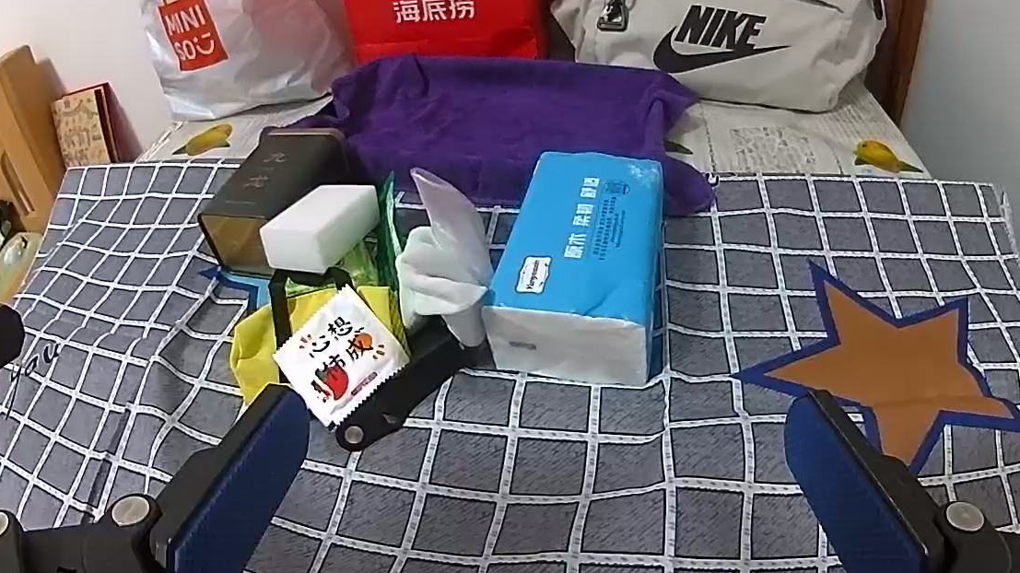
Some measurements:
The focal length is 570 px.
Measured across, the tissue pack at (572, 290) comes to 8.7 cm.
The purple cloth at (475, 123) has a depth from the camera of 55.2 cm.
The tissue pack at (572, 290) lies at roughly 29.7 cm from the camera.
The purple cloth at (475, 123) and the tissue pack at (572, 290) sit about 30.1 cm from each other.
